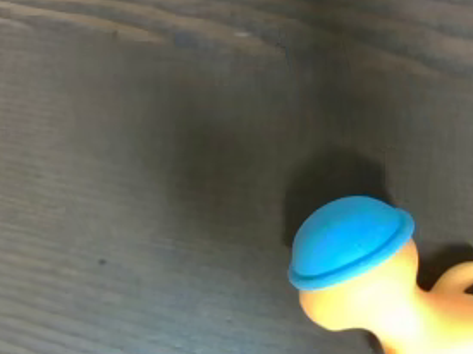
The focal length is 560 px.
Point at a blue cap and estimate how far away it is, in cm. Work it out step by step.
Pixel: (353, 234)
Endpoints: (289, 266), (401, 210)
Size in pixels = √((401 - 289)² + (266 - 210)²) = 125 px
True size ≈ 4.9 cm
Distance from the camera = focal length · true size / size in pixels = 560 · 4.9 / 125 = 22.0 cm
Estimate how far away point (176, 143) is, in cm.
27.9
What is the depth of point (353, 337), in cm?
25.5
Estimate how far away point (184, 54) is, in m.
0.286
